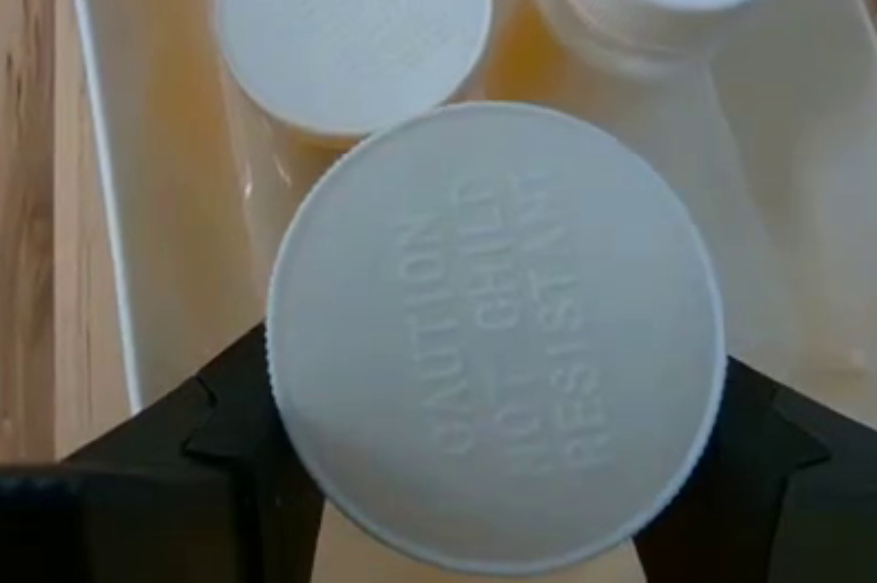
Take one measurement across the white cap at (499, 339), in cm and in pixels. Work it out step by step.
Real size ≈ 4.8 cm
Opposite edges: (268, 339), (724, 339)
Size in pixels = 724 − 268 = 456 px
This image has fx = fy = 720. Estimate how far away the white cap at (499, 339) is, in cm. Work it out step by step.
Depth = focal length × real size ÷ size in pixels = 720 × 4.8 ÷ 456 = 7.6 cm
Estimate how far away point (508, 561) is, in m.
0.07
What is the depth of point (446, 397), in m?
0.07
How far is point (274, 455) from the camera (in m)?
0.07
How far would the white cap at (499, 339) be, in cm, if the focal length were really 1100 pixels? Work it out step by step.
Depth = focal length × real size ÷ size in pixels = 1100 × 4.8 ÷ 456 = 11.6 cm
